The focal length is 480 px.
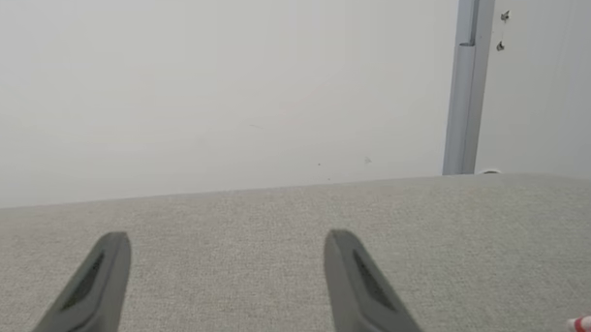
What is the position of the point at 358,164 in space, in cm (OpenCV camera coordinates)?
(8.7, -0.2, 70.2)

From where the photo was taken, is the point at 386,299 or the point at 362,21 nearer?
the point at 386,299

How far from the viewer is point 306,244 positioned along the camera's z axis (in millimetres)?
380

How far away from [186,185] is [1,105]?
279 millimetres

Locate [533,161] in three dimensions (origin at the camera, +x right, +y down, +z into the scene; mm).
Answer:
(357, -7, 793)

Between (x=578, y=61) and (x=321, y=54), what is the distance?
37.6 centimetres

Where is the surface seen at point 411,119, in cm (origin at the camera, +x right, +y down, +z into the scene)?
(15.3, -6.2, 68.1)

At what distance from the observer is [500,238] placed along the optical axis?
0.389m

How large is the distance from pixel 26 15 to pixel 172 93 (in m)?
0.208

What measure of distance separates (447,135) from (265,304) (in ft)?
1.536

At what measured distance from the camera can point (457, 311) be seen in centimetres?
31.3

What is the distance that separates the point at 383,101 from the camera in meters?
0.666

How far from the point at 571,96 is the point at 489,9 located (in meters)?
0.200

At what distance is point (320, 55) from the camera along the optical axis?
2.066ft

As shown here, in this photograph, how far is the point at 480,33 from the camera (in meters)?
0.674

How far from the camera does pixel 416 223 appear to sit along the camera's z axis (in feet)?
1.345

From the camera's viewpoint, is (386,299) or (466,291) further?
(466,291)

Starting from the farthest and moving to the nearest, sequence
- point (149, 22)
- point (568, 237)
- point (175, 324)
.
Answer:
point (149, 22) > point (568, 237) > point (175, 324)

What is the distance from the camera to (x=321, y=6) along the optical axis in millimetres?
602

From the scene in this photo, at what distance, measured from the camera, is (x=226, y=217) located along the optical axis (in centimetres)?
42.1

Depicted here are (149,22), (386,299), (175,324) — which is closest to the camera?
(386,299)

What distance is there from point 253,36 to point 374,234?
0.328 m
